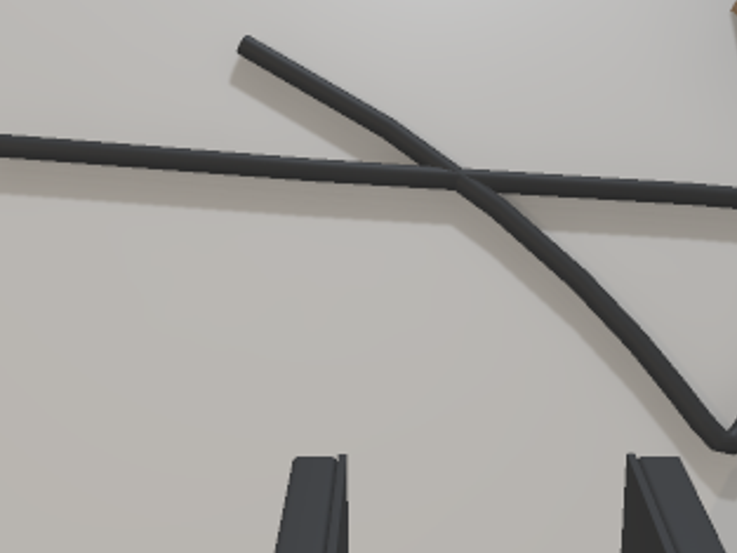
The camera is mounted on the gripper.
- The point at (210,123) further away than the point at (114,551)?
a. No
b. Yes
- b.
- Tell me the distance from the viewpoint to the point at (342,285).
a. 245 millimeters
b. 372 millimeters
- a.
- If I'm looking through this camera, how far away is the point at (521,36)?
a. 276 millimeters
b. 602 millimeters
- a.
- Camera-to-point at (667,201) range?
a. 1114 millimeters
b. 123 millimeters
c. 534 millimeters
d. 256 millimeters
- d.
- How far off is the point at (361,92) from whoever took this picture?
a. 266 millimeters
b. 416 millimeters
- a.
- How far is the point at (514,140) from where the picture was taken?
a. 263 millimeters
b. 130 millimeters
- a.
